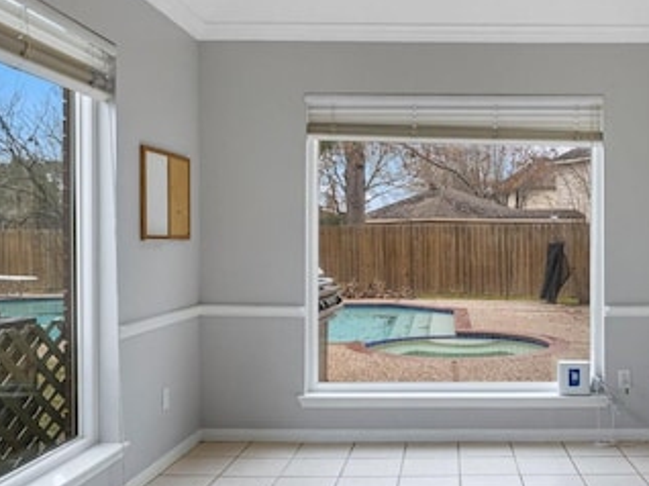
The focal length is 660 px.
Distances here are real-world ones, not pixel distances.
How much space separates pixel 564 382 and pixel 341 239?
1616mm

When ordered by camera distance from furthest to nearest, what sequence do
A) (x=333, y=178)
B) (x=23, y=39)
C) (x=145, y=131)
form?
1. (x=333, y=178)
2. (x=145, y=131)
3. (x=23, y=39)

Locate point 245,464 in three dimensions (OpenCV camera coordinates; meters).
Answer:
(-0.40, 1.19, 3.69)

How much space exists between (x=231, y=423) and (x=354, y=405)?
0.74 m

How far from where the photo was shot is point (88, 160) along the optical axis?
125 inches

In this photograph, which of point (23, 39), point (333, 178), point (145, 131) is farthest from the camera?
point (333, 178)

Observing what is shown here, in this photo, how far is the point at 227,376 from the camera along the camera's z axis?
4.14 m

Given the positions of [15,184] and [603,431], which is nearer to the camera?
[15,184]

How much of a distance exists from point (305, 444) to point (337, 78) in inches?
85.0

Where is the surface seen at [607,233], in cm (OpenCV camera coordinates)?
(168, -6, 373)

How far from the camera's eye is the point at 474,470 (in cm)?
336

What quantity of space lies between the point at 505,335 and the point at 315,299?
3.95 ft

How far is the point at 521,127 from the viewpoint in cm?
384

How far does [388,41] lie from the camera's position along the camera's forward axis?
3909 mm

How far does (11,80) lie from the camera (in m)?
2.77

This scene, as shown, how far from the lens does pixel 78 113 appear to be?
125 inches

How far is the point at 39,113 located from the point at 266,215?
1432mm

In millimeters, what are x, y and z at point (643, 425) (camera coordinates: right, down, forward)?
(1894, 1093, 3670)

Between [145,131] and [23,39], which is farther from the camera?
[145,131]

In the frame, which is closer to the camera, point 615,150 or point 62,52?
point 62,52

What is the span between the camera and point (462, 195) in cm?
405

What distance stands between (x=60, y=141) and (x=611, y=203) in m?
2.87

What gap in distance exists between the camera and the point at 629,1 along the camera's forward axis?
3465 millimetres
